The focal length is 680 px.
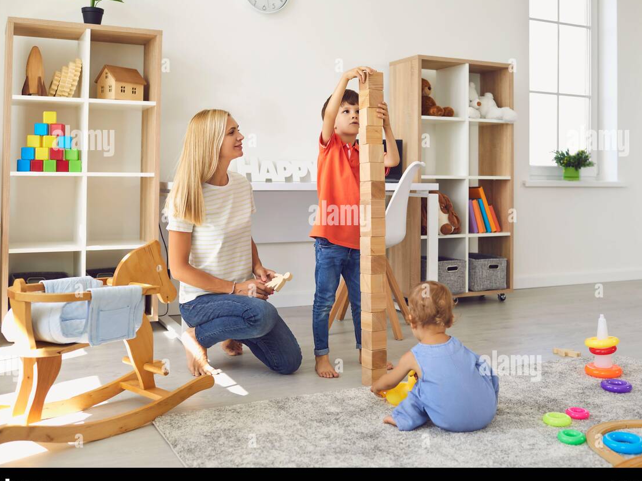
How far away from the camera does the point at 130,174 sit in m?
3.16

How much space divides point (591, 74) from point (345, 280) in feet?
10.9

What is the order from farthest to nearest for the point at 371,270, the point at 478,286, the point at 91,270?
the point at 478,286 > the point at 91,270 > the point at 371,270

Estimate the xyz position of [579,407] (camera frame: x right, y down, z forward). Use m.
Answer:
(0.76, 0.49, 1.97)

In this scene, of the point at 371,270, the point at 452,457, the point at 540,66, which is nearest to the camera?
the point at 452,457

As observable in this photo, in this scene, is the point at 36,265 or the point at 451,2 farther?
the point at 451,2

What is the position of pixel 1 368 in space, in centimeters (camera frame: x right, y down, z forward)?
(-117, 47, 251)

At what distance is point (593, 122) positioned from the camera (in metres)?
4.97

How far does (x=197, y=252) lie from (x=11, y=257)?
1.41m

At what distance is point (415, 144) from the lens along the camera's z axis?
3834 mm

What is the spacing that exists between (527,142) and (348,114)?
256 centimetres

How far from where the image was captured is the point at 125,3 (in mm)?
3455

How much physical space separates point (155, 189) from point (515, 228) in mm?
2540

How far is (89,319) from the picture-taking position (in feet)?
5.65

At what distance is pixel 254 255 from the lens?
8.43ft

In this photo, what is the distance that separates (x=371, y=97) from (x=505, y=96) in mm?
2261

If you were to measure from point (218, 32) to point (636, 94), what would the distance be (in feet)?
10.5

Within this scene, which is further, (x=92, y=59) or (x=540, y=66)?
(x=540, y=66)

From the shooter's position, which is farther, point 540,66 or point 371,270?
point 540,66

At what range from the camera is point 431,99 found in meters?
3.98

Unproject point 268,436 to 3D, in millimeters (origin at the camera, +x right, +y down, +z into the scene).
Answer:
(-135, 509, 1768)

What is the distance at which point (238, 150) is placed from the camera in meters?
2.37

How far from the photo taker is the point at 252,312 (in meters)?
2.30
